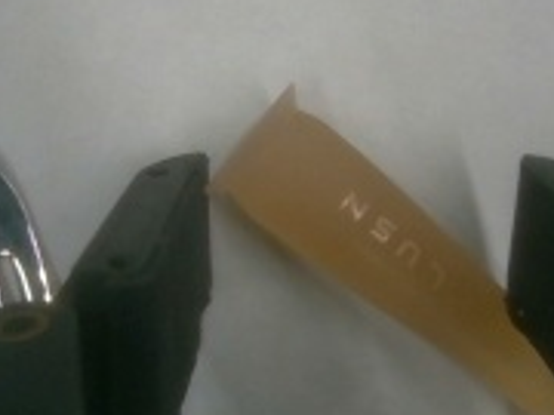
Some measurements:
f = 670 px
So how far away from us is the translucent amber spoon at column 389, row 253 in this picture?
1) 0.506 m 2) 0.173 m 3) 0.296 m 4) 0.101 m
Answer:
4
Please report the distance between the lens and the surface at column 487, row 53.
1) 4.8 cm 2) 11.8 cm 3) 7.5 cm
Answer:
2
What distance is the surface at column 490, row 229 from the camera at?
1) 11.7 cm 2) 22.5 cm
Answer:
1
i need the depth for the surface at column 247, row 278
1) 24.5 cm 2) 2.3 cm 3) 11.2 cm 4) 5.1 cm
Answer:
3
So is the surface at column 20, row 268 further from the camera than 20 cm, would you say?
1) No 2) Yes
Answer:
1
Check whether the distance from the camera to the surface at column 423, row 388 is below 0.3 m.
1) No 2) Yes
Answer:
2
